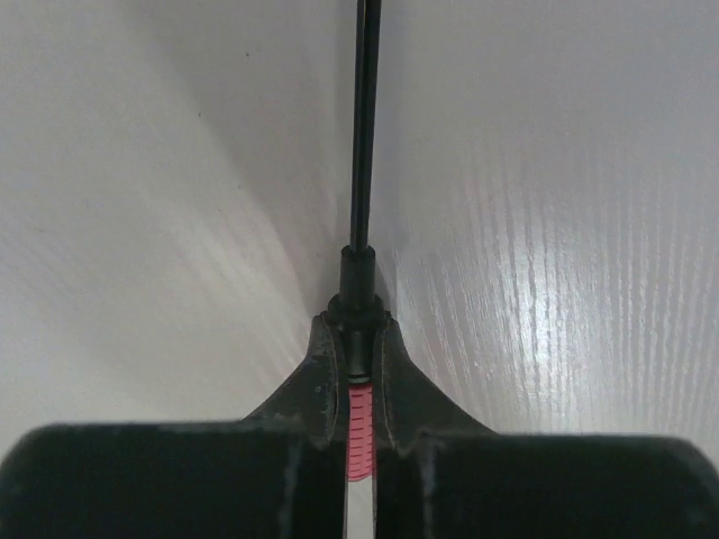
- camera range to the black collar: 13.1 cm
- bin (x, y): Bin not visible
